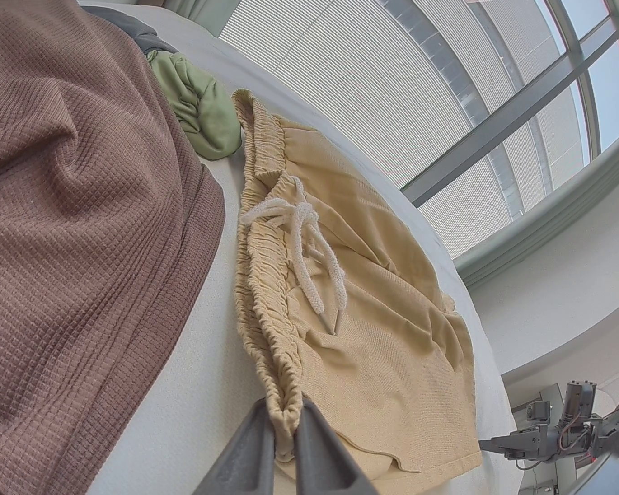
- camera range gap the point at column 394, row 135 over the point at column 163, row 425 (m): 1.182
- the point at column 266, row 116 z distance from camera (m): 0.210
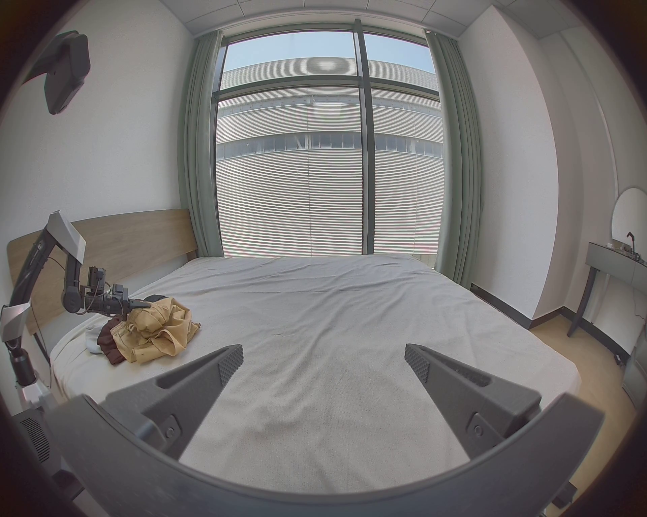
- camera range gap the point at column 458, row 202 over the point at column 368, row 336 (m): 0.745
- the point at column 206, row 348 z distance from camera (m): 0.445
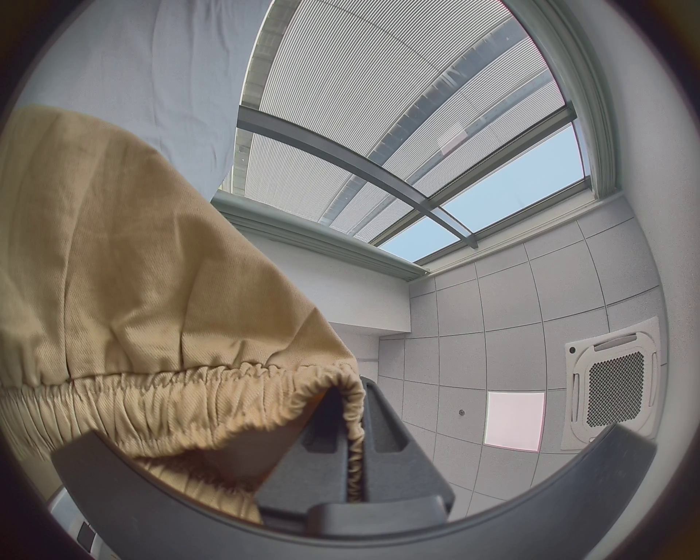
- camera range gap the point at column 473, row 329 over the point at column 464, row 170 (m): 0.613
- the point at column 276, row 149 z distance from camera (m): 1.083
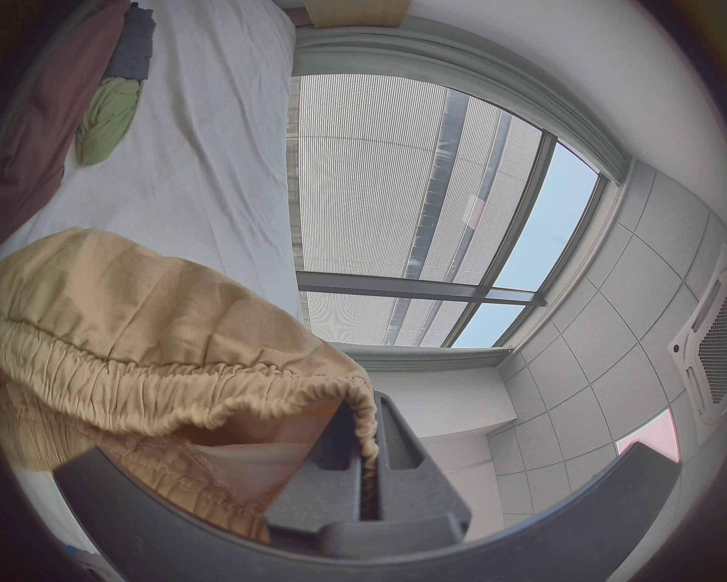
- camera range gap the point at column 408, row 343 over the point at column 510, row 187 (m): 0.959
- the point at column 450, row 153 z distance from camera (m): 0.977
